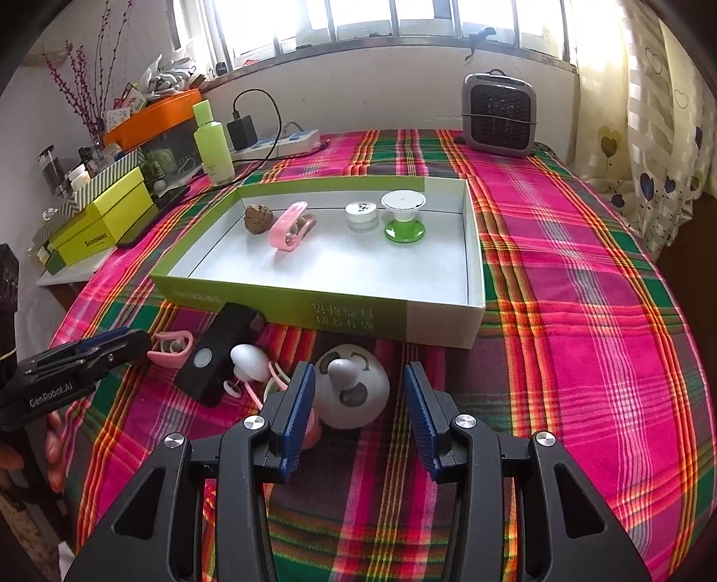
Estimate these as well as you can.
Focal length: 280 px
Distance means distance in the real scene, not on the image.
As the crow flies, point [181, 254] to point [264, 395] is 16.7 cm.
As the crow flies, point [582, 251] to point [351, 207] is 21.5 cm.
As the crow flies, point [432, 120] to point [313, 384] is 63.4 cm.
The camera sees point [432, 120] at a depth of 51.7 cm.
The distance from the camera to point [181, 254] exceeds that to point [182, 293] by 2.8 cm.
